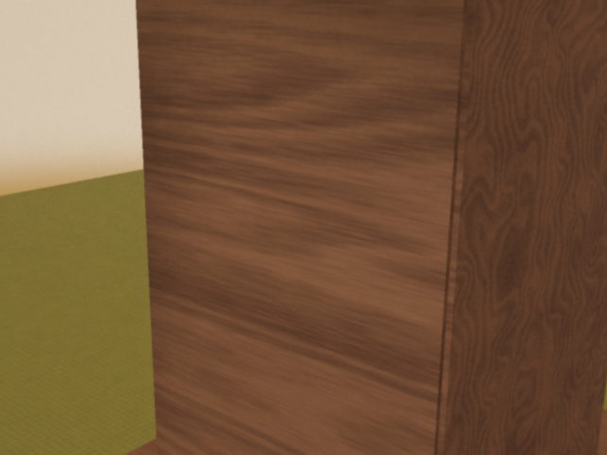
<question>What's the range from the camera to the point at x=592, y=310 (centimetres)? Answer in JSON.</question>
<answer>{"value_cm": 55.0}</answer>
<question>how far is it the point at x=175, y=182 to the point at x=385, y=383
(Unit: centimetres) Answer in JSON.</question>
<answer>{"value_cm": 18.2}</answer>
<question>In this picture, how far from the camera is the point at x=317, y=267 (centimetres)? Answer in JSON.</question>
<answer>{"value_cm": 42.5}</answer>
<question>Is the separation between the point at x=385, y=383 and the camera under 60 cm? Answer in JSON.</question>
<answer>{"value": true}</answer>
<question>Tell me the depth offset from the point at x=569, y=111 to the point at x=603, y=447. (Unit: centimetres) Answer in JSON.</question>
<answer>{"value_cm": 25.6}</answer>
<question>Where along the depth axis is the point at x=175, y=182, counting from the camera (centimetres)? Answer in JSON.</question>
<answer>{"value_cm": 48.7}</answer>
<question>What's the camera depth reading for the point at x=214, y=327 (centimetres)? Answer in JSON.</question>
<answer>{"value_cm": 49.2}</answer>
